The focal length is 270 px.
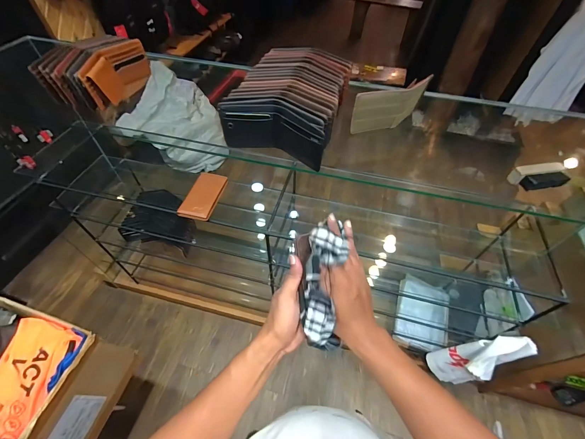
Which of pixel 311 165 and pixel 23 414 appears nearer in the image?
pixel 311 165

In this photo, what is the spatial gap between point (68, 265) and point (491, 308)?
7.413ft

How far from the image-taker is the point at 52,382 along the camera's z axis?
0.654m

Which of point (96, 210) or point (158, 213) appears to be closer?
point (158, 213)

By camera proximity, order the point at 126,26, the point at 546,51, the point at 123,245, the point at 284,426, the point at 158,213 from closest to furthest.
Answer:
1. the point at 284,426
2. the point at 158,213
3. the point at 123,245
4. the point at 126,26
5. the point at 546,51

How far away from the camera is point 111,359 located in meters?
0.808

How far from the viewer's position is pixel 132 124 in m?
1.806

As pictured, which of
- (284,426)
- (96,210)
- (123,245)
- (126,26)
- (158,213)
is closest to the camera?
(284,426)

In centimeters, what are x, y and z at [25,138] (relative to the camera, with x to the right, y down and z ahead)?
(-139.3, -42.4, 143.0)

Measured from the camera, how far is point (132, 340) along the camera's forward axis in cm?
144.6

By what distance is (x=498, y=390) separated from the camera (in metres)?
1.301

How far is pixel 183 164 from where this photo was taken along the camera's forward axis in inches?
81.10

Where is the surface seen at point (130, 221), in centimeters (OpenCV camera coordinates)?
(-63.1, 0.9, 106.8)

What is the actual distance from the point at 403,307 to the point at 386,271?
226 millimetres

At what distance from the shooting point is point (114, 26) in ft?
5.419

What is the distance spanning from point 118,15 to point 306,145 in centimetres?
186.9

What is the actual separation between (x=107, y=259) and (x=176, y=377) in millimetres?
717

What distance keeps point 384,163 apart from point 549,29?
4.642 feet

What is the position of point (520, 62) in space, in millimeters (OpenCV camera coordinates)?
(1731, -1198, 2085)

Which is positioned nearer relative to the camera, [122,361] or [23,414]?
[23,414]

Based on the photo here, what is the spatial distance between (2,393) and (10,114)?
1.342 meters

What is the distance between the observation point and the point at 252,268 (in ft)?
4.773

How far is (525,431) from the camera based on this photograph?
1.222 m
